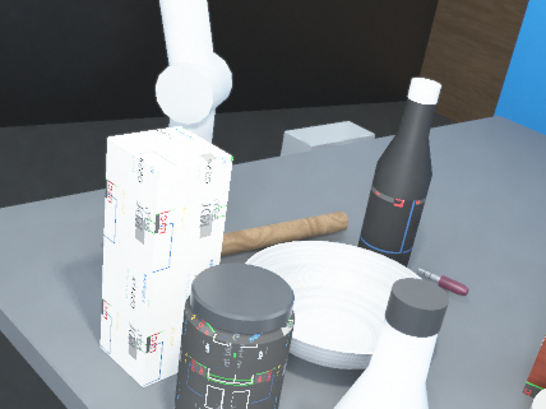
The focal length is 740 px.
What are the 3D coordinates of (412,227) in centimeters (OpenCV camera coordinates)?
(15.0, 2.4, 78.9)

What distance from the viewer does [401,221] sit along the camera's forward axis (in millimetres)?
779

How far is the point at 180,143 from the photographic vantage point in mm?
587

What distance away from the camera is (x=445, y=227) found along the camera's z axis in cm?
99.7

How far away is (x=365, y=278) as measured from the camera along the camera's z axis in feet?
2.576

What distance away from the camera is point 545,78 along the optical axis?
1430mm

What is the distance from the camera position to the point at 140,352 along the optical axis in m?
0.611

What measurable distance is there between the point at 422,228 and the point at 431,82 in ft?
0.923

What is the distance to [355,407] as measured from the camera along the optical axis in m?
0.395

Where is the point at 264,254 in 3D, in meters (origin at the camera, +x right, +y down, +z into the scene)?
(-0.008, 0.051, 0.755)

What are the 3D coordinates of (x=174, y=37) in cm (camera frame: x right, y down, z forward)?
(-10.7, -18.1, 83.8)

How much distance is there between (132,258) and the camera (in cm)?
58.9

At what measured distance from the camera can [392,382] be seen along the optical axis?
0.380m
